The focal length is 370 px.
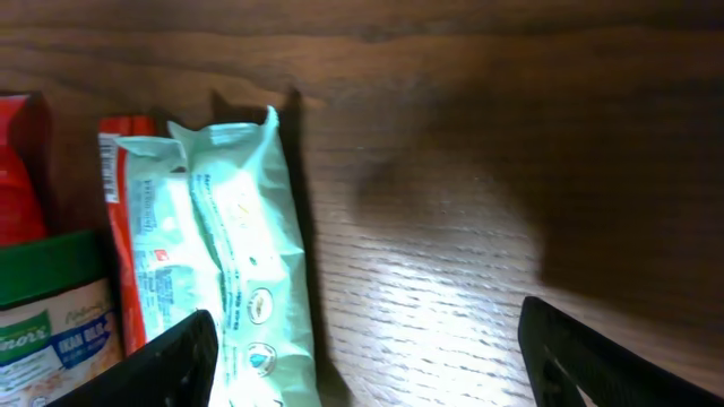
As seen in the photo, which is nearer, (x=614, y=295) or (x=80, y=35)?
(x=614, y=295)

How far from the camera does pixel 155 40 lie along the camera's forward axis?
15.7 cm

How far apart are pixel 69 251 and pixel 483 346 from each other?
0.608ft

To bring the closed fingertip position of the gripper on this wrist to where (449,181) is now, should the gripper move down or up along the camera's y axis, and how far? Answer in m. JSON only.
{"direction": "up", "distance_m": 0.041}

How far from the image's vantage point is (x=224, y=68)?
14.3 centimetres

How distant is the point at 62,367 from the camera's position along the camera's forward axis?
0.527 feet

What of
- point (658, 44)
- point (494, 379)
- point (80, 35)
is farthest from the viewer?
point (80, 35)

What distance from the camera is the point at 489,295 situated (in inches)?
4.52

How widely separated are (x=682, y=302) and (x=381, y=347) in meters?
0.09

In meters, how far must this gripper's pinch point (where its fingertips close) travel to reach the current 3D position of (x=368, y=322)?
0.04

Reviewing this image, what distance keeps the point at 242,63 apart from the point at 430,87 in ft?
0.24

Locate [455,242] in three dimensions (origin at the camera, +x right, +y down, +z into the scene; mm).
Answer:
(31, 13, 116)

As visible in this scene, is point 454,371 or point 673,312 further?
point 454,371

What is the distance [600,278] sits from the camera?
0.330 ft

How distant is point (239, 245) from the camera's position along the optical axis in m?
0.13

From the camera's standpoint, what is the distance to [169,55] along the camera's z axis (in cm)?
15.5

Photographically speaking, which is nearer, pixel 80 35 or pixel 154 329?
pixel 154 329

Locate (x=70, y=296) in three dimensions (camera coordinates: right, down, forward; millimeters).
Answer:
(-131, 43, 165)

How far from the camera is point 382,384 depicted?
13.7 centimetres

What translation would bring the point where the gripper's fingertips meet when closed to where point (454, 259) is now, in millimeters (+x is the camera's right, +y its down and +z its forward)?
(31, -16, 23)

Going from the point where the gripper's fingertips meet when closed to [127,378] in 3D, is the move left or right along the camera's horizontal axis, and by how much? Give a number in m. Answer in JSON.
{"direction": "left", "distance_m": 0.040}

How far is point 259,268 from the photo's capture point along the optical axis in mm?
130

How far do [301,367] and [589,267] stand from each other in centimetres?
10.3

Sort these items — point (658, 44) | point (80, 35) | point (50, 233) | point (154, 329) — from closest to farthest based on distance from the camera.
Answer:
point (658, 44), point (154, 329), point (80, 35), point (50, 233)

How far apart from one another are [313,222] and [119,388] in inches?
3.30

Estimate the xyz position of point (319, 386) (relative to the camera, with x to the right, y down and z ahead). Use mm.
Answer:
(-16, 76, 151)

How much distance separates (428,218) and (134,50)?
150 mm
